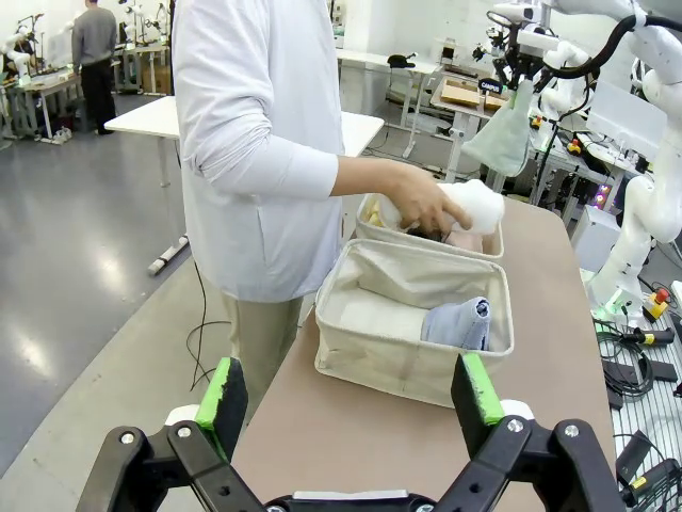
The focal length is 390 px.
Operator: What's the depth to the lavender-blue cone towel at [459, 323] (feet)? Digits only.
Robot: 1.6
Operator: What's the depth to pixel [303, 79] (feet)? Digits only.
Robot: 2.0
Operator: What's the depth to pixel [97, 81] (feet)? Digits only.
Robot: 9.7
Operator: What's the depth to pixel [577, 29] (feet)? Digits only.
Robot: 10.6
